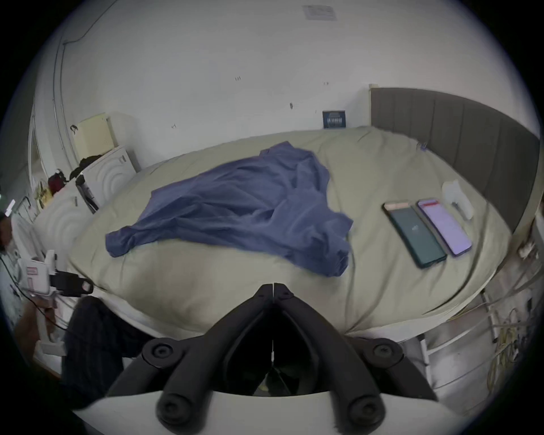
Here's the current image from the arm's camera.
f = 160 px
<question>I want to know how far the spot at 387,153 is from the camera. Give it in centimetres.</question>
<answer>Approx. 46.2 centimetres.</answer>
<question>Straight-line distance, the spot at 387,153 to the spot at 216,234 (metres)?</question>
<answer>Approx. 0.618 metres.</answer>
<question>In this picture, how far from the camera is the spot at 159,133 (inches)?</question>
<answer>Approx. 43.0 inches.</answer>
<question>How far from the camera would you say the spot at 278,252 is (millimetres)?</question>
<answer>Approx. 247 millimetres.</answer>
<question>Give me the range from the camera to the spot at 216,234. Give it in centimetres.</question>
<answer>Approx. 28.9 centimetres.</answer>
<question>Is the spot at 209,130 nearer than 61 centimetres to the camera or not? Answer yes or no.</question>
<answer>No.</answer>
